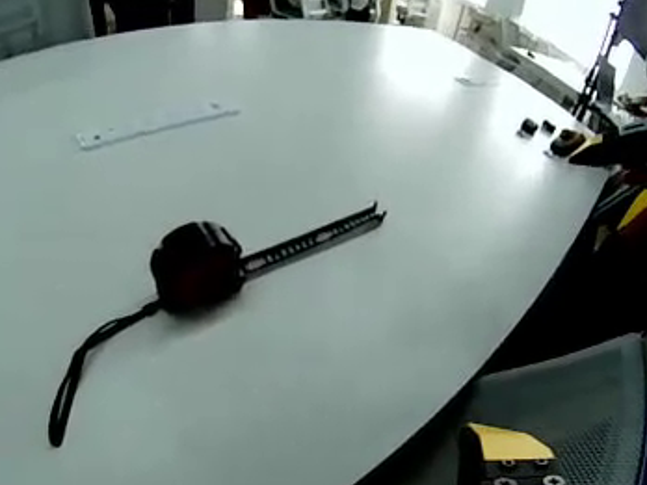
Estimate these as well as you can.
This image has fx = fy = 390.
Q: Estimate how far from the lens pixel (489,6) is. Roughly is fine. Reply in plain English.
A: Somewhere near 397 centimetres.
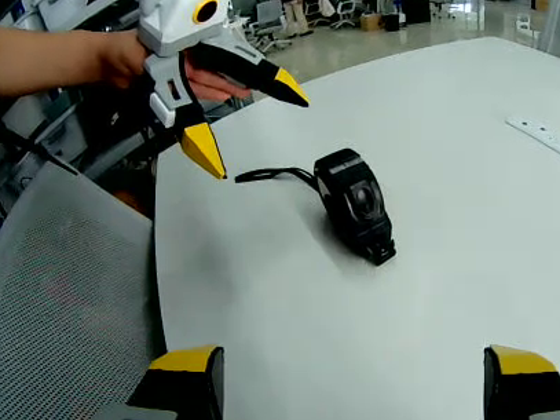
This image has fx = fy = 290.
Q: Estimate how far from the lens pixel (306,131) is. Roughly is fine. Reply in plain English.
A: Somewhere near 49 centimetres.
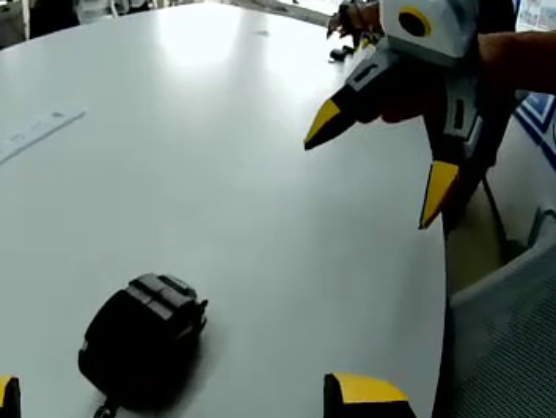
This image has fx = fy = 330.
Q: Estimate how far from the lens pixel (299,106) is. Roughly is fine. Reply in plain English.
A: Somewhere near 61 centimetres.
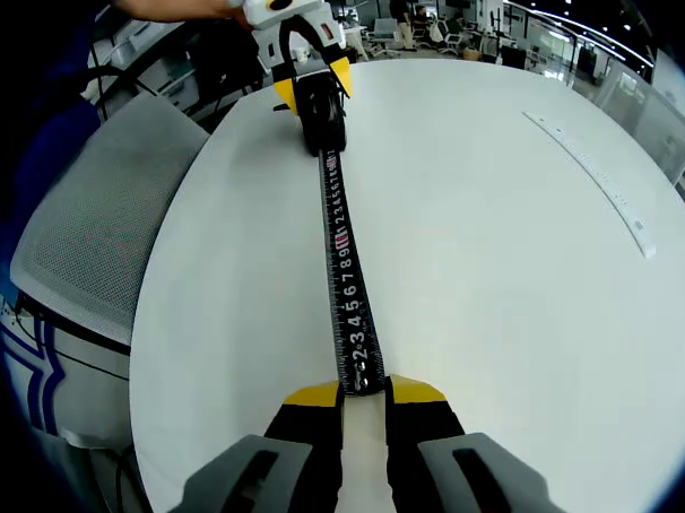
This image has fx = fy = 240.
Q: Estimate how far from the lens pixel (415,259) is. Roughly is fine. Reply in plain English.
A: Somewhere near 16 centimetres.
